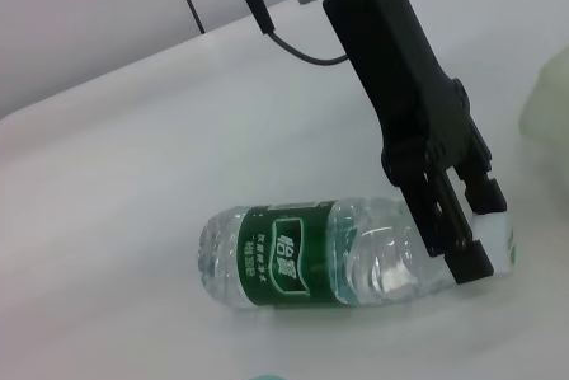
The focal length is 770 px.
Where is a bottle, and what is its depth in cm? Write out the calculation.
Position in the image: (349, 252)
Edges: (325, 203), (327, 304)
Size in the image = √((327 − 325)² + (304 − 203)²) = 101 px
True size ≈ 5.6 cm
Depth = focal length × true size / size in the image = 770 × 5.6 / 101 = 42.7 cm
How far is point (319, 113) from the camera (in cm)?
63.3
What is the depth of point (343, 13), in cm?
32.9
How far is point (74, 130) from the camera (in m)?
0.727
